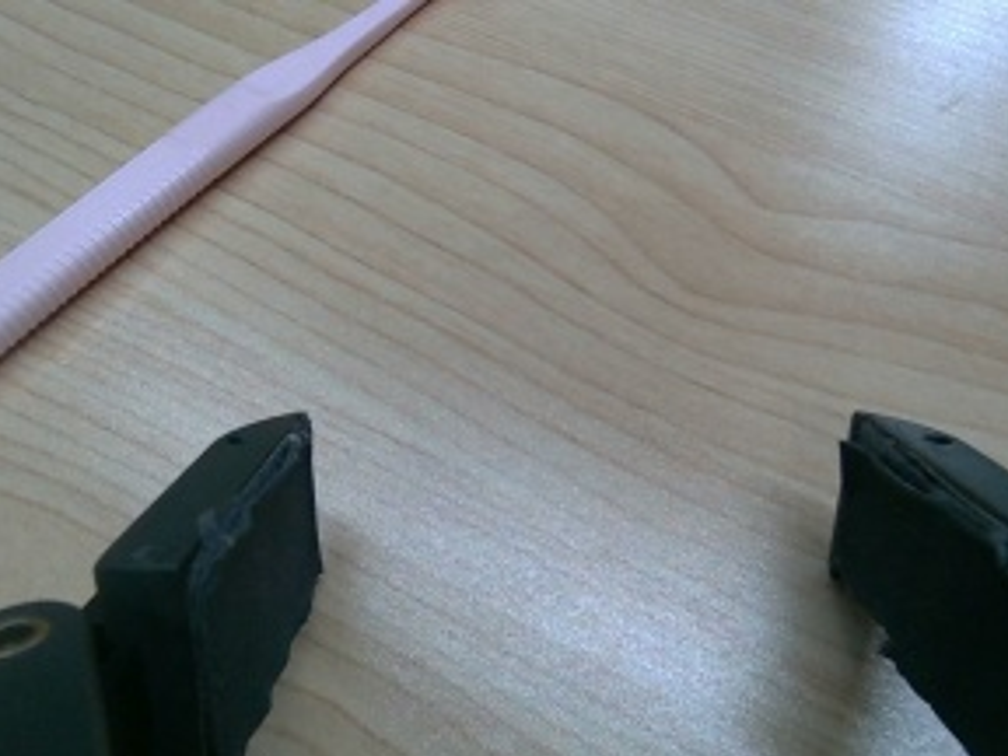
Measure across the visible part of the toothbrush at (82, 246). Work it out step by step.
Actual size ≈ 1.2 cm
Edge pixels: (61, 219), (104, 273)
Size in pixels = √((104 - 61)² + (273 - 219)²) = 69 px
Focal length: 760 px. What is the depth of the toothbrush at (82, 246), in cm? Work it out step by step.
Depth = focal length × actual size / size in pixels = 760 × 1.2 / 69 = 13.2 cm
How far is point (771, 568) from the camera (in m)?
0.106
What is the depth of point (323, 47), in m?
0.158
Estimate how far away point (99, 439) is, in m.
0.116
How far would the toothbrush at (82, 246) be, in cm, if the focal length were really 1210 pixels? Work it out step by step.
Depth = focal length × actual size / size in pixels = 1210 × 1.2 / 69 = 21.0 cm
